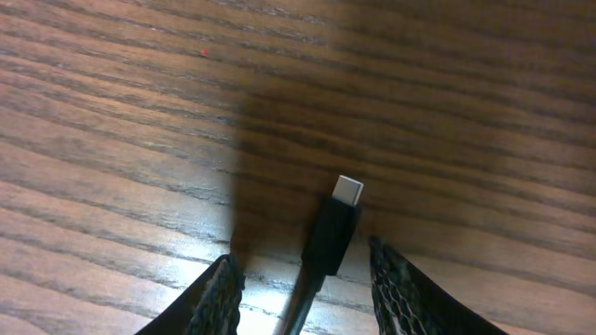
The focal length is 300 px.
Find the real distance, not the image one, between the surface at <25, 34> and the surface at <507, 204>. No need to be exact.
6 inches
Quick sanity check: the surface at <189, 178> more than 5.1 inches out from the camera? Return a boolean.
False
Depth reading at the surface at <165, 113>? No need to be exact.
It's 4 inches away.
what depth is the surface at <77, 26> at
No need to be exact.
Estimated at 3 inches.
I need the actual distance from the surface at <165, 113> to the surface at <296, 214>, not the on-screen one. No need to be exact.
Somewhere around 2 inches.
